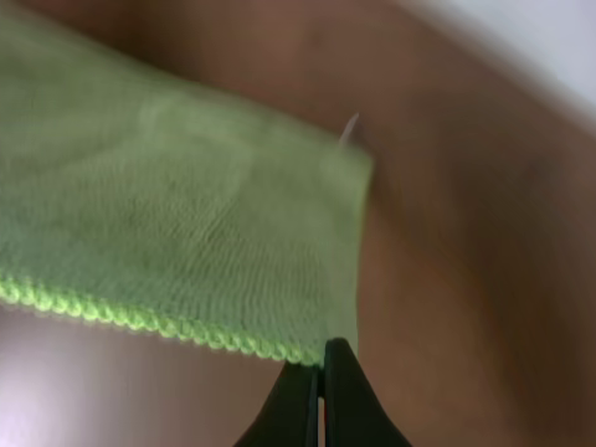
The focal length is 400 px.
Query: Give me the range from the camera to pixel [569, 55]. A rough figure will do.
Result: approx. 37cm
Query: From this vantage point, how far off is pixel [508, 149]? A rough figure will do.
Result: approx. 36cm
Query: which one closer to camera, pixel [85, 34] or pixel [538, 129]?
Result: pixel [85, 34]
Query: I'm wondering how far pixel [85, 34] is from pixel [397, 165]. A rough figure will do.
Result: approx. 26cm
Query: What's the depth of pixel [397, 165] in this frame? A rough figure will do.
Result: approx. 34cm
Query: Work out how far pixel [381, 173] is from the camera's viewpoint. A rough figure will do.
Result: approx. 33cm
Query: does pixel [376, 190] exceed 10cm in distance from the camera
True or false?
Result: true
